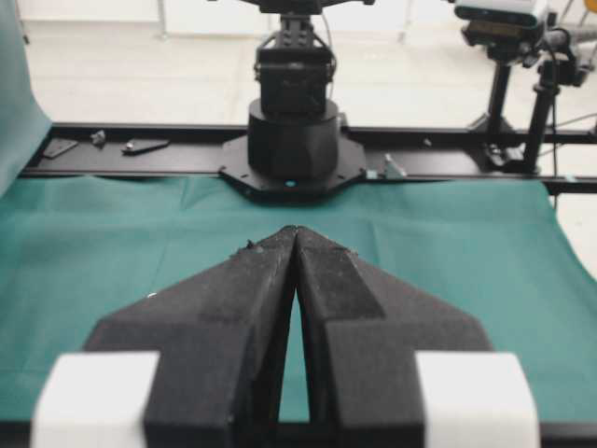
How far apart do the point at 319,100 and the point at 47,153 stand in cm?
34.2

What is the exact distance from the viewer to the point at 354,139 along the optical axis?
814 millimetres

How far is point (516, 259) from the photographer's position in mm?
598

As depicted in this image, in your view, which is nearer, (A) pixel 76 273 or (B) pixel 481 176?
(A) pixel 76 273

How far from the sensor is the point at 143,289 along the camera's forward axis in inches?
20.72

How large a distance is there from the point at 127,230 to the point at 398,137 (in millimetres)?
407

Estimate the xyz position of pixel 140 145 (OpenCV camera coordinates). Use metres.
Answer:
(-0.190, -0.097, 0.764)

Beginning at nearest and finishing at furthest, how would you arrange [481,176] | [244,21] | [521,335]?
[521,335], [481,176], [244,21]

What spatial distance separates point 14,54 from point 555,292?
1.995ft

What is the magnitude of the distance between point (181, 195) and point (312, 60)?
0.206 m

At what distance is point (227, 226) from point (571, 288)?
34.4cm

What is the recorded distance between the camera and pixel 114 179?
26.84 inches

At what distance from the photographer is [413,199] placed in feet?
2.210

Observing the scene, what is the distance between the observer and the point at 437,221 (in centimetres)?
64.4

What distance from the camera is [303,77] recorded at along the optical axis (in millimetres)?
622

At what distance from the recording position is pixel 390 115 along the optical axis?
279.7cm

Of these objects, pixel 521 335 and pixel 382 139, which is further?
pixel 382 139

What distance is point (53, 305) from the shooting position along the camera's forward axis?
496 millimetres

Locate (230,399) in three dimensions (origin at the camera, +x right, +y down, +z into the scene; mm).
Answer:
(-5, 16, 53)

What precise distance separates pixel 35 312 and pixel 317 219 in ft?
0.955

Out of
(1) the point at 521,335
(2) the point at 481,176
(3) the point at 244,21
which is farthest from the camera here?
(3) the point at 244,21

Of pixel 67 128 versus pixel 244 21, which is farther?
pixel 244 21

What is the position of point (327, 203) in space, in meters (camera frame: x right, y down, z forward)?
(0.045, -0.019, 0.663)
